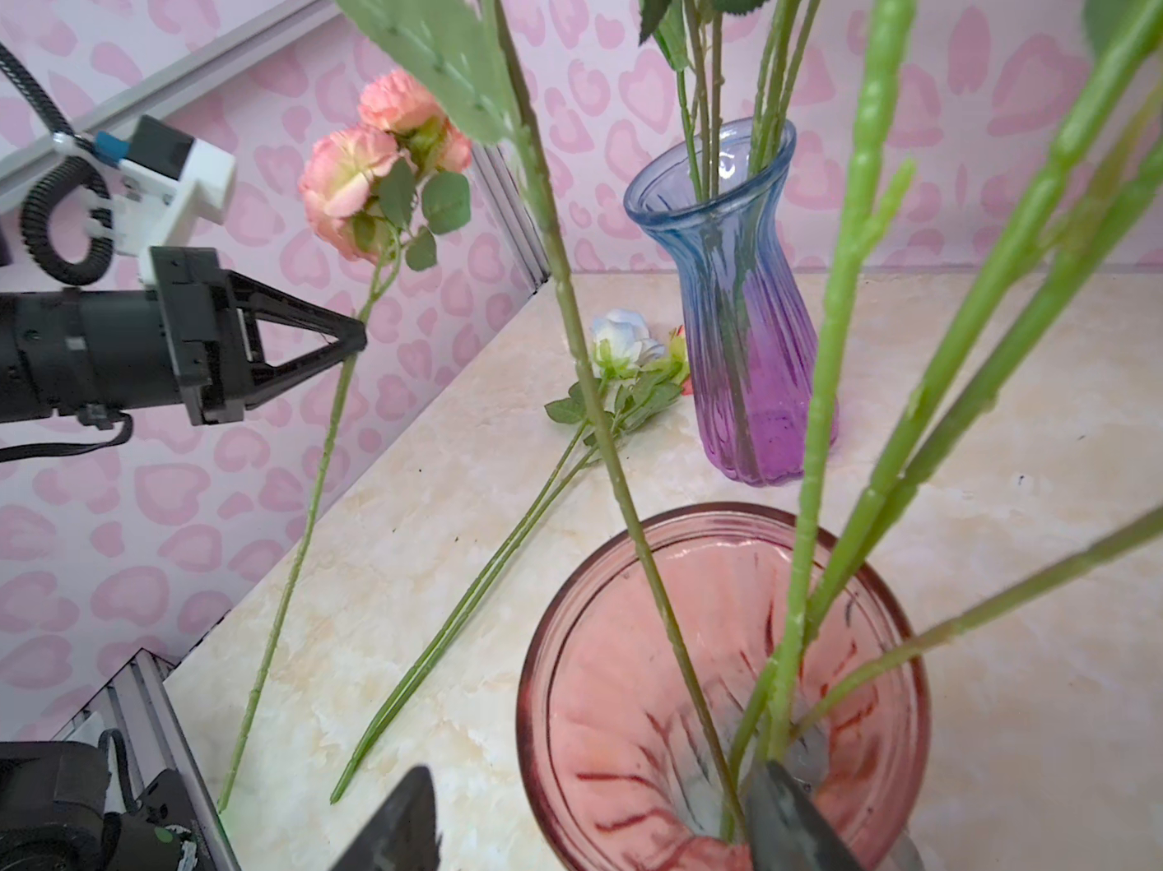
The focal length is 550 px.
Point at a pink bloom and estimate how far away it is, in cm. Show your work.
Position in the image: (355, 156)
Edge pixels: (308, 217), (373, 128)
Size in pixels = sqrt((373 - 308)^2 + (217 - 128)^2) = 110 px
Real size: about 6.4 cm
Distance = focal length * real size / size in pixels = 550 * 6.4 / 110 = 32.0 cm
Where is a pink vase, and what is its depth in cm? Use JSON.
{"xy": [612, 752], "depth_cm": 15.4}
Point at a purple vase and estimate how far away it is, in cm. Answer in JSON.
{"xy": [744, 314], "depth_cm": 35.3}
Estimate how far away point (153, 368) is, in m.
0.28
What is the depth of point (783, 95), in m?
0.29
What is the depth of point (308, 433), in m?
0.74
